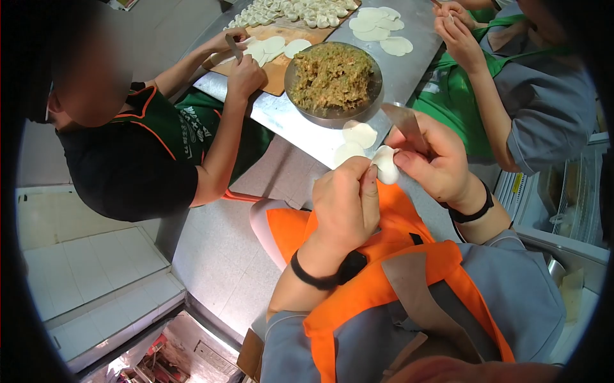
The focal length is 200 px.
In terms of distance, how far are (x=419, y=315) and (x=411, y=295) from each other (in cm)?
2.8

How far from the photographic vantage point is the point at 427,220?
1004 mm

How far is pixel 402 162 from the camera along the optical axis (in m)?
0.169

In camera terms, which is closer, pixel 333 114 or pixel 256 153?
pixel 333 114

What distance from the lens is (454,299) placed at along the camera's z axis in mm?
166

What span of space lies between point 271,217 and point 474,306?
0.567m

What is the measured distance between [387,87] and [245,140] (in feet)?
1.449

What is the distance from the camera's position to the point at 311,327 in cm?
21.2

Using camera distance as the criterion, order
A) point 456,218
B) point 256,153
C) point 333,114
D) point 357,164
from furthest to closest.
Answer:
point 256,153, point 333,114, point 456,218, point 357,164

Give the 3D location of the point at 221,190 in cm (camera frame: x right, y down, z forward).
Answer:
(-22.4, -2.0, 43.5)

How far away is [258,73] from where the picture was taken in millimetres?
391

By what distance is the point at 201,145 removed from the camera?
0.471 m

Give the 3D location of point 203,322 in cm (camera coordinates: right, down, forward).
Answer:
(-93.9, 104.6, 121.0)

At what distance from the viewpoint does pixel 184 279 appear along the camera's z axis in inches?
49.02

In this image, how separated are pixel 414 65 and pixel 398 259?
502 mm

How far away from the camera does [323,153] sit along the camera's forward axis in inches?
17.46

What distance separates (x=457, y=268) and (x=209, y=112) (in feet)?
2.275

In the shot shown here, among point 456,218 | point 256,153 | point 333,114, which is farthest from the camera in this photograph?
point 256,153

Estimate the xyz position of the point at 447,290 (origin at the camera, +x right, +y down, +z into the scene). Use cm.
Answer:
(16.4, 11.4, 18.2)

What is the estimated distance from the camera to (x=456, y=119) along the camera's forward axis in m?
0.405

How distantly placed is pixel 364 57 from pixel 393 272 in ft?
1.259

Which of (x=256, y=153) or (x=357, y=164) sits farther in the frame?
(x=256, y=153)
